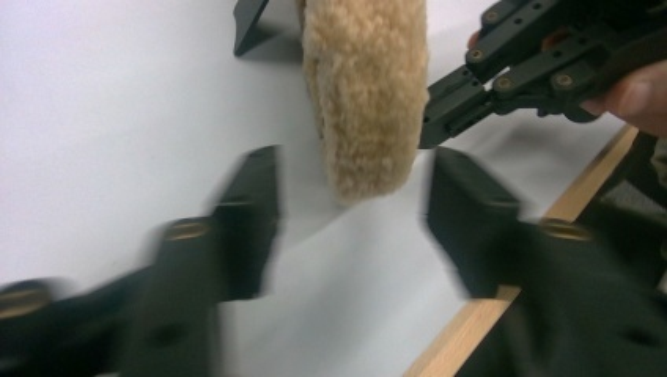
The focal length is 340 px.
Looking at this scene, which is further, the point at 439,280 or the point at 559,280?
the point at 439,280

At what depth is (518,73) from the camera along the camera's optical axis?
0.529 feet

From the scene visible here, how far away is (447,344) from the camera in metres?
0.16

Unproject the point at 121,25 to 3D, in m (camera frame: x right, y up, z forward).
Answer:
(-0.129, 0.100, 0.207)

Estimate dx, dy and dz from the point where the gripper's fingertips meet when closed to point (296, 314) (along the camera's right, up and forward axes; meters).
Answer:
(-0.021, -0.058, 0.038)

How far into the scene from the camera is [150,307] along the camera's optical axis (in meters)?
0.05

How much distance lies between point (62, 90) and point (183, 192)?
86mm

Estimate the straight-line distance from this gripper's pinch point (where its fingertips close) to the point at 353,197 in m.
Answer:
0.02

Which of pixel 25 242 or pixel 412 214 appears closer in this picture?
pixel 25 242

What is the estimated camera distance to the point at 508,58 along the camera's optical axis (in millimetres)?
173

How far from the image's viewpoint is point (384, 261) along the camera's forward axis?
17.0 centimetres

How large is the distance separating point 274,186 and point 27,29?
20.2 centimetres

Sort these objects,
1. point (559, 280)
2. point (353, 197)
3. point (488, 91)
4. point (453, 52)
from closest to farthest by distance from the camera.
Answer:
point (559, 280) < point (353, 197) < point (488, 91) < point (453, 52)

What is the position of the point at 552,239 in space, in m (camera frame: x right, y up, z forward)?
(0.045, -0.010, 0.069)

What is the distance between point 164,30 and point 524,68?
0.21 metres

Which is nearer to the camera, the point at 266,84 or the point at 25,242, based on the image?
the point at 25,242

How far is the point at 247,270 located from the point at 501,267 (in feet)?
0.20

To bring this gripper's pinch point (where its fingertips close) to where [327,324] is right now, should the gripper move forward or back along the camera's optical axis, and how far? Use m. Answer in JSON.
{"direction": "forward", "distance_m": 0.039}

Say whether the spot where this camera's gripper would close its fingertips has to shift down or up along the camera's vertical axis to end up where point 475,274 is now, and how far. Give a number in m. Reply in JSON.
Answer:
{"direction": "down", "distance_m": 0.025}

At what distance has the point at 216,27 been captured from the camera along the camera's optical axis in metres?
0.23

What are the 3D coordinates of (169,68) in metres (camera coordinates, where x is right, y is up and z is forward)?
(-0.096, 0.071, 0.199)

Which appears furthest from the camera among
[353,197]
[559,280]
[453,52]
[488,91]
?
[453,52]

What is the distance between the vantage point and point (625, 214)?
0.900 ft

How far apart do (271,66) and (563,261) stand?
202 millimetres

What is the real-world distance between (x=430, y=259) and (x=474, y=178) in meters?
0.10

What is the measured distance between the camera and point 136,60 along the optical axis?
0.20 m

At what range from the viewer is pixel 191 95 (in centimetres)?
19.3
